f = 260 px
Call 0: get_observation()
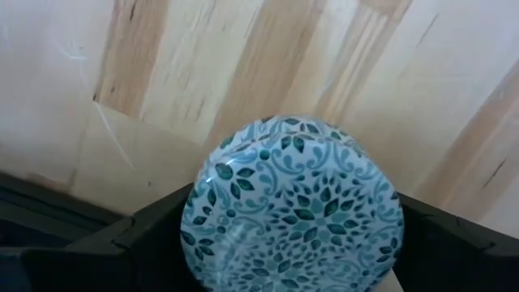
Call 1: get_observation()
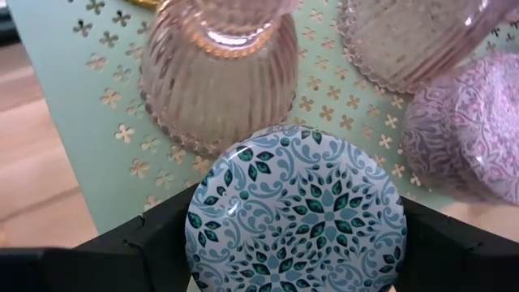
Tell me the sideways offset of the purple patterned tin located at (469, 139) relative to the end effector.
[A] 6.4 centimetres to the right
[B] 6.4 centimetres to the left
A
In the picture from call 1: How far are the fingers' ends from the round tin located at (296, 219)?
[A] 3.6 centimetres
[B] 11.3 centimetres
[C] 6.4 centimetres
A
